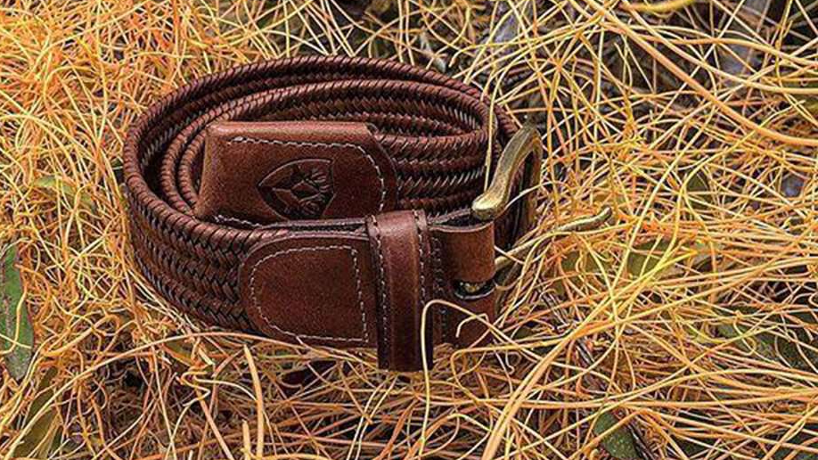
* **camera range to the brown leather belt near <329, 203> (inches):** 19.7
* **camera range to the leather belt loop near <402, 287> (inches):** 18.4
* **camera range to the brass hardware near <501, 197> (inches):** 18.6
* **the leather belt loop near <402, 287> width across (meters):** 0.013
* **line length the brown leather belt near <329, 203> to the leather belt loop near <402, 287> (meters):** 0.044
